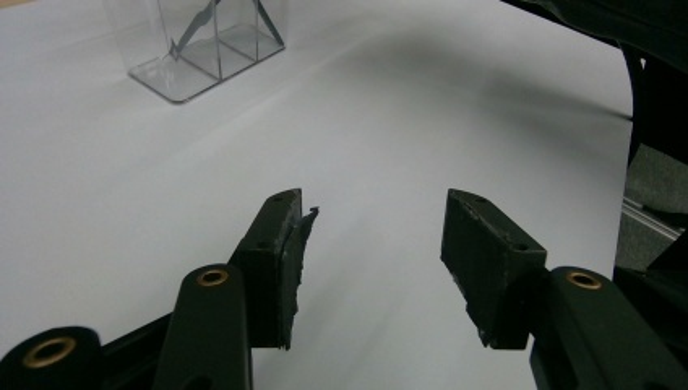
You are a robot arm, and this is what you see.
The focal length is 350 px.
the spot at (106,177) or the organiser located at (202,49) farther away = the organiser located at (202,49)
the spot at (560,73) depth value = 39 centimeters
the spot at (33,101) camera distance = 24 centimeters
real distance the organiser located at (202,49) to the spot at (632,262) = 131 centimeters
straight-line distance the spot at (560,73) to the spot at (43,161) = 48 centimeters
